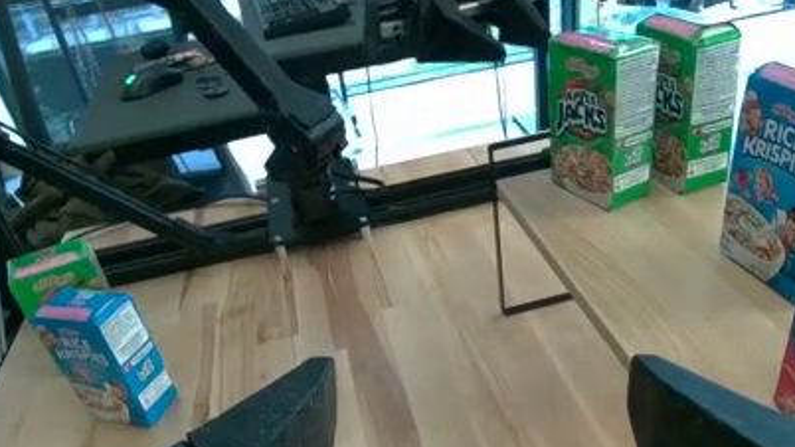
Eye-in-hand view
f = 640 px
Q: What left-right and up-down translation of the end effector aligns it with the green cereal box at (604,62), leaving depth alone? Use mm. Just the number. Use signs: + is right and up.
A: (108, 36)
Q: how far do the fingers have to go forward to get to the green cereal box at (604,62)
Use mm. Just the number.
A: 368
